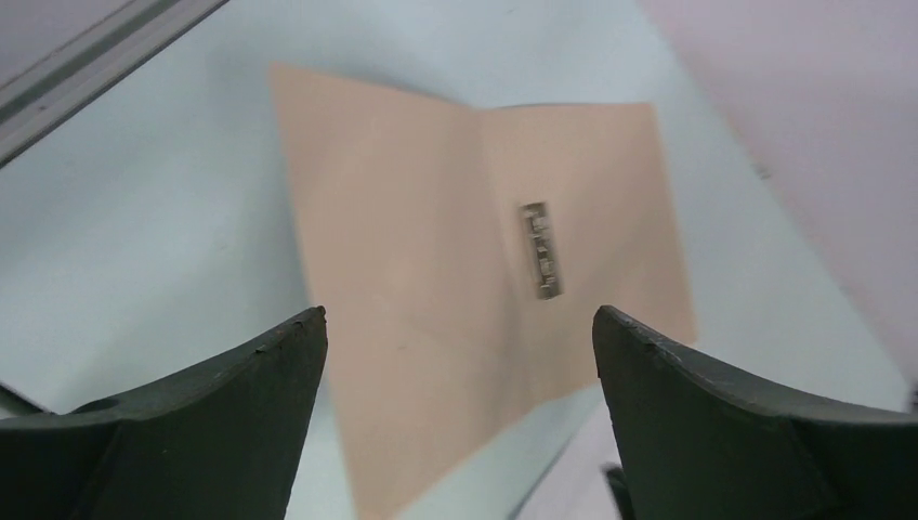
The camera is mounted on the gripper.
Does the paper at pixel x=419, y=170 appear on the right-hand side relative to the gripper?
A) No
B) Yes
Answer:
A
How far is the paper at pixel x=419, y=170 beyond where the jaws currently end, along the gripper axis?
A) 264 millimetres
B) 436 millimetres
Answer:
A
